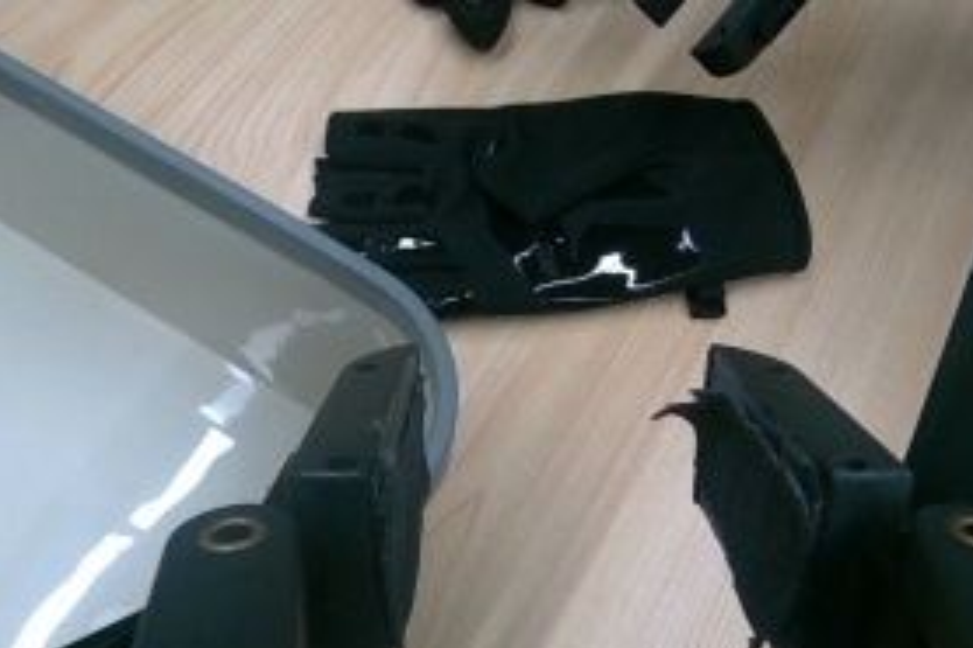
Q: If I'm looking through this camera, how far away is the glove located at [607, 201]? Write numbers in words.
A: Twenty-nine centimetres
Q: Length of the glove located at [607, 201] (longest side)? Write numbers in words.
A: Eighteen centimetres
